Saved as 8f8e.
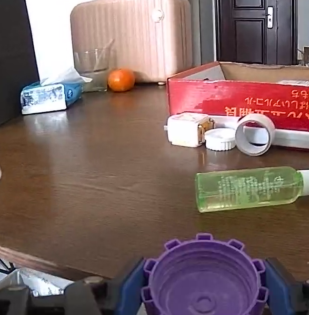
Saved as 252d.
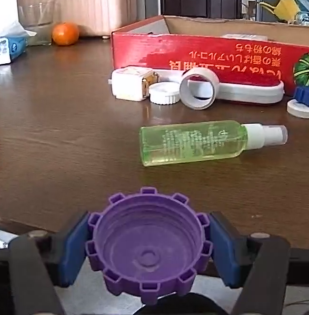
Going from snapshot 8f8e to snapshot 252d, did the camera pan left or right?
right
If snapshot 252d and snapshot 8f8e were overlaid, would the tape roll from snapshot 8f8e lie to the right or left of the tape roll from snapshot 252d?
right
